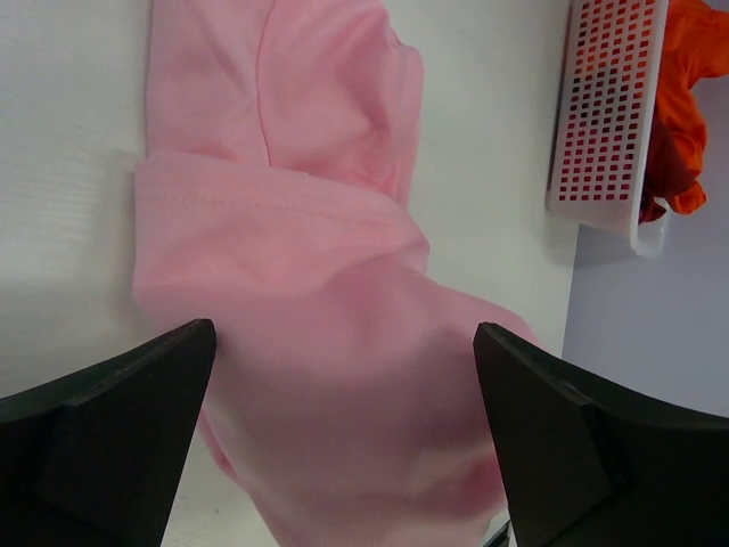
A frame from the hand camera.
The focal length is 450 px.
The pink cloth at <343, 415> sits 2.7 cm from the gripper's fingertips.
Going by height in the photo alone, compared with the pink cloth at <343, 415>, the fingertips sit higher.
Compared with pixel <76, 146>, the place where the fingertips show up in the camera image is lower.
